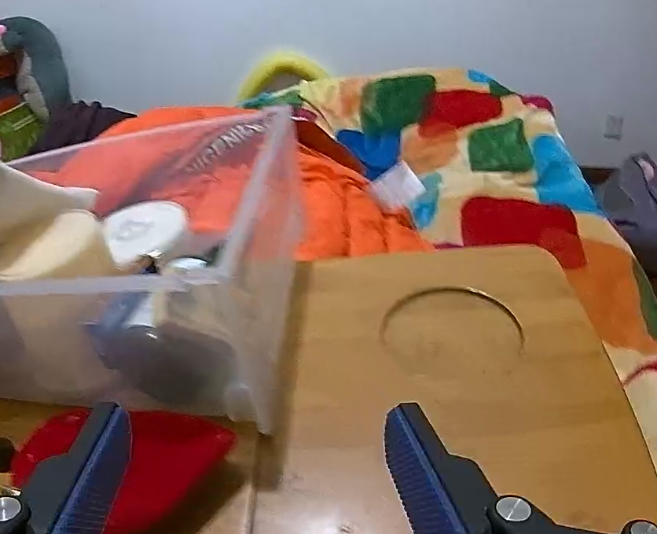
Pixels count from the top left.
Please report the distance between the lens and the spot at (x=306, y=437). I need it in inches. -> 7.1 inches.
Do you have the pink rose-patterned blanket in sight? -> No.
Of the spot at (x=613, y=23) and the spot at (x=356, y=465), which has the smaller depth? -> The spot at (x=356, y=465).
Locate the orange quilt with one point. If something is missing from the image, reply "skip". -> (x=342, y=211)
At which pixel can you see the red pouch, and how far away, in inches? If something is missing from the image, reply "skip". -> (x=145, y=470), 5.7 inches
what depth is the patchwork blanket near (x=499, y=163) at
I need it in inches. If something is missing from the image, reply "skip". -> 25.4 inches.
